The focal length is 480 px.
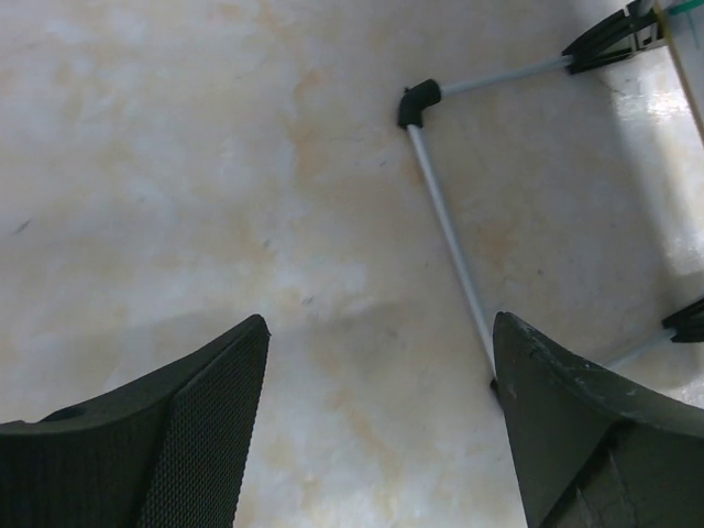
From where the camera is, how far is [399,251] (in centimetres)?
20.7

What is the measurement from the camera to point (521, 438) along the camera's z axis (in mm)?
116

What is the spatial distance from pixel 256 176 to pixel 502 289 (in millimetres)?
120

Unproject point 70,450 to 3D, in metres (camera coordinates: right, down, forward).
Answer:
(-0.033, 0.022, 0.057)

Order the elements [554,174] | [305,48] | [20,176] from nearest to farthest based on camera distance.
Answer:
[20,176] < [305,48] < [554,174]

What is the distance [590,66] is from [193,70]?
19.0 centimetres

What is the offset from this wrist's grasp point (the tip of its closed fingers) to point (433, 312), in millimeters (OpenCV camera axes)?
(27, 2, 60)

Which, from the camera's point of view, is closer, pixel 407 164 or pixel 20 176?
pixel 20 176

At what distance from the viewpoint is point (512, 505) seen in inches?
8.32

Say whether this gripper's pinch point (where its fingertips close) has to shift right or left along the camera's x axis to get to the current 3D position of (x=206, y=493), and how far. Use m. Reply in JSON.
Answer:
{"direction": "left", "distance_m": 0.039}

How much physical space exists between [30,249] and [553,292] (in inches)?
8.60

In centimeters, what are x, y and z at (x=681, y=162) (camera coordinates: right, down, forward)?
(18.2, -5.6, 24.9)

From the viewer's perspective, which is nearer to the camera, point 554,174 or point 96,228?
point 96,228

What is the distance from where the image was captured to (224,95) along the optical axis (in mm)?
194

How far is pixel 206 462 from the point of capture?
0.322 ft

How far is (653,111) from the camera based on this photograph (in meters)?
0.247

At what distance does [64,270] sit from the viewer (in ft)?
0.580

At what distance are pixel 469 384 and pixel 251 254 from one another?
0.363 feet

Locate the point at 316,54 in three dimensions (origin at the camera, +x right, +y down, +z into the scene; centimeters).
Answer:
(-1.5, -9.0, 20.4)

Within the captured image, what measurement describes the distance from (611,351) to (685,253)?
0.073 m

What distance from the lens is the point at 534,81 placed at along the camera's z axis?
0.753 feet

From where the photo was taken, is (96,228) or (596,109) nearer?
(96,228)

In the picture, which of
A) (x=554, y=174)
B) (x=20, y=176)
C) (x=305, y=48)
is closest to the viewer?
(x=20, y=176)

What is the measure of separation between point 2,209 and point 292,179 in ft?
0.337

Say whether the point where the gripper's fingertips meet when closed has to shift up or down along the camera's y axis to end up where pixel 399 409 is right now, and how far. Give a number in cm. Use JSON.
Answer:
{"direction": "down", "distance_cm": 4.3}

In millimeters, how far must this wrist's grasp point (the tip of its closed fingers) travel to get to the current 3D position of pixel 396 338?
57

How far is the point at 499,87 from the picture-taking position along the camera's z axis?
225mm
